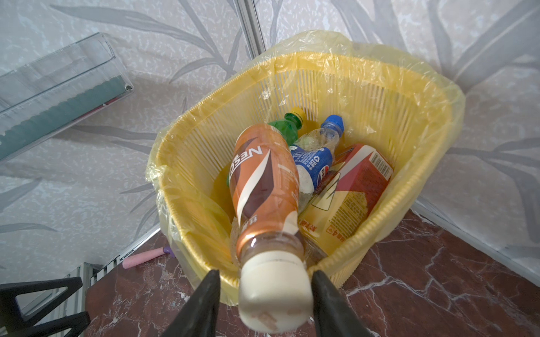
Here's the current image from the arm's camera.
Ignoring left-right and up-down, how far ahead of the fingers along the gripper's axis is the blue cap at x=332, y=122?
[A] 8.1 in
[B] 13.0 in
A
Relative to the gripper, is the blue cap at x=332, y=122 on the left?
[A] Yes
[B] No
B
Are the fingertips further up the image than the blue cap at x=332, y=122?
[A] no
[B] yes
A
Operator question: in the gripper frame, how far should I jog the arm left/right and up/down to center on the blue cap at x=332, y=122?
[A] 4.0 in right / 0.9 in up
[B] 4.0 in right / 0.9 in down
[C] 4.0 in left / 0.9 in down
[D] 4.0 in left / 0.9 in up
A
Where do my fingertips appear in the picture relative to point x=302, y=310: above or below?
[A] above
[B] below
A
